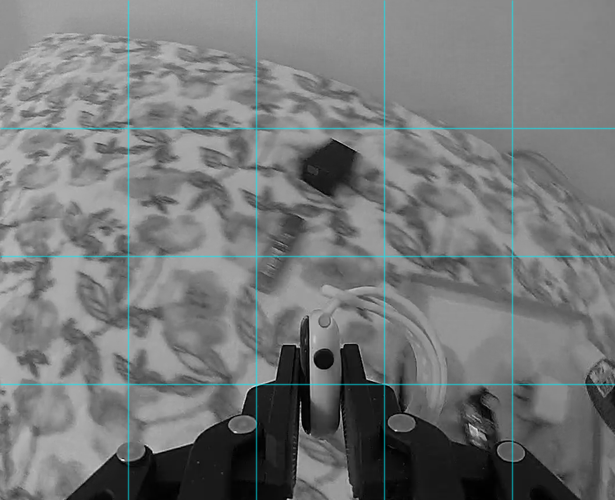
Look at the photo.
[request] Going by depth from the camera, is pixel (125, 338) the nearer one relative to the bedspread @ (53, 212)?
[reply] Yes.
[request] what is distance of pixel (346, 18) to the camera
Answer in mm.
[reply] Approximately 444 mm.
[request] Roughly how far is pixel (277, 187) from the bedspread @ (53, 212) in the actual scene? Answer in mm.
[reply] Approximately 251 mm.
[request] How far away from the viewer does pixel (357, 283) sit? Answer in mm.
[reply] Approximately 323 mm.
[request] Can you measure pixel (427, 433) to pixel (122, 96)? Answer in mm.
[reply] Approximately 537 mm.
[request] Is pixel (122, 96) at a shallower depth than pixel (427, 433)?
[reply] No.
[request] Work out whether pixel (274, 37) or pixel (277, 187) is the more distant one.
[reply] Pixel (274, 37).
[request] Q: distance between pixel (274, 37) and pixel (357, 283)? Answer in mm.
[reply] Approximately 425 mm.
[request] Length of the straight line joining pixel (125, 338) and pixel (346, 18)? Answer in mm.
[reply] Approximately 494 mm.
